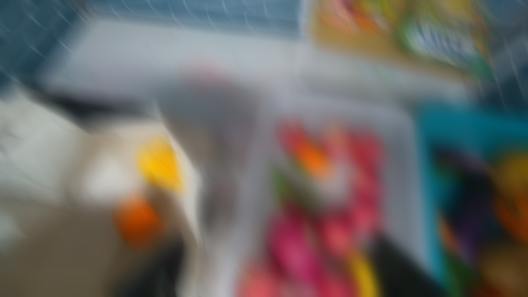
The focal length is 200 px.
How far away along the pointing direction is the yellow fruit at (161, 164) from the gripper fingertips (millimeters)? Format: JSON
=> {"value_mm": 230}
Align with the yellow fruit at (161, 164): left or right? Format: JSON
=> {"value": "left"}
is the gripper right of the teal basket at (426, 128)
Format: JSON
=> {"value": false}
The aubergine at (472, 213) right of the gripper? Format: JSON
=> {"value": true}
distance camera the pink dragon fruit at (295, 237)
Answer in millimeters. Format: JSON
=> {"value_mm": 292}
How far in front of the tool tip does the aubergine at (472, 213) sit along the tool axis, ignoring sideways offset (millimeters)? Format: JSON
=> {"value_mm": 172}
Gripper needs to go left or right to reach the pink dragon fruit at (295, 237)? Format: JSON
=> {"value": "right"}
